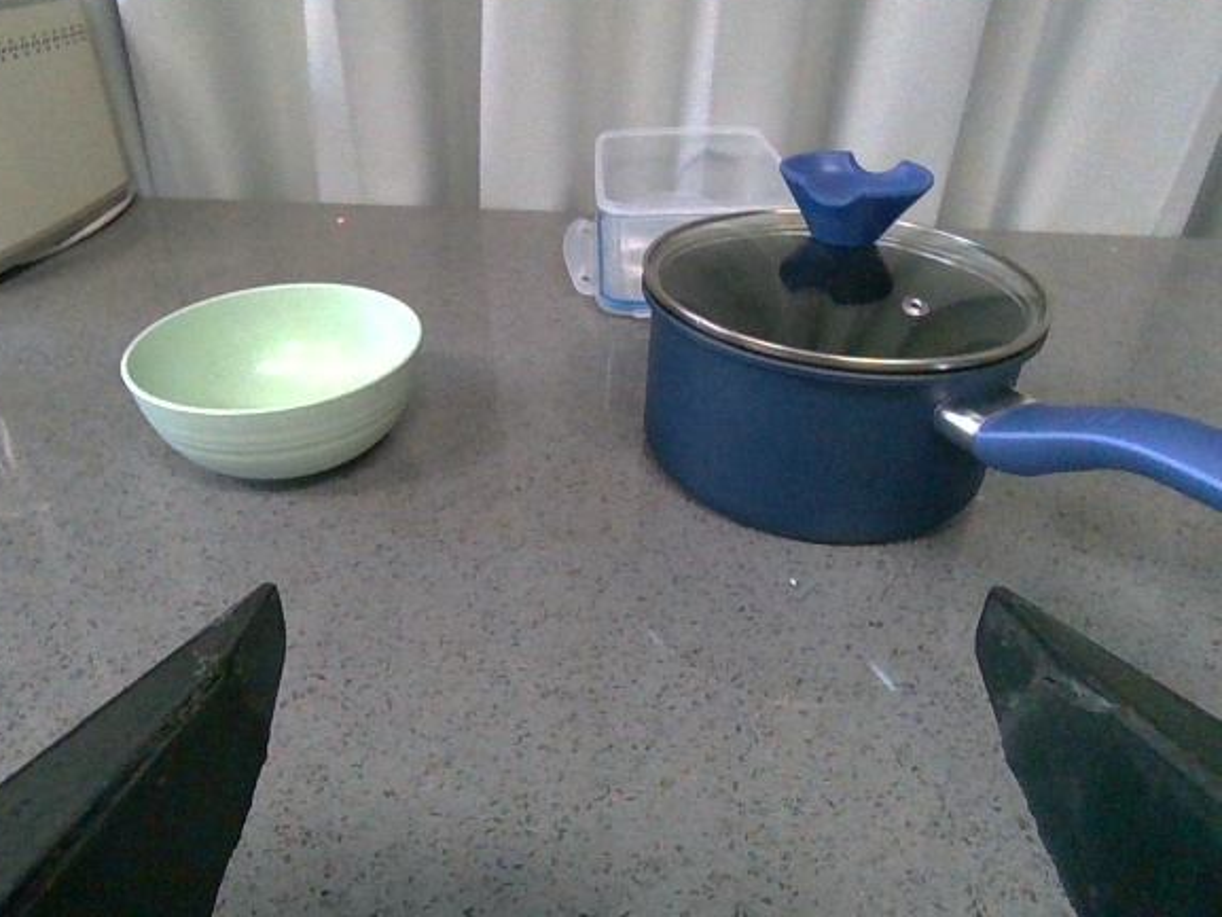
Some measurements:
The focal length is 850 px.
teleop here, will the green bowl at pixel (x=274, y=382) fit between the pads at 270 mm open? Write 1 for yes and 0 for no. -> 1
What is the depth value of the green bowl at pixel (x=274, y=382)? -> Looking through the camera, the green bowl at pixel (x=274, y=382) is about 0.432 m away.
